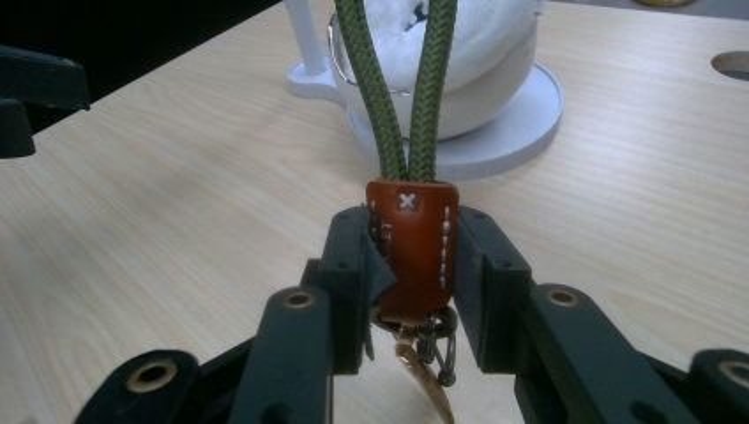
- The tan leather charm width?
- 1.6 cm.
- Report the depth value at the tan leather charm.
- 8.0 cm.
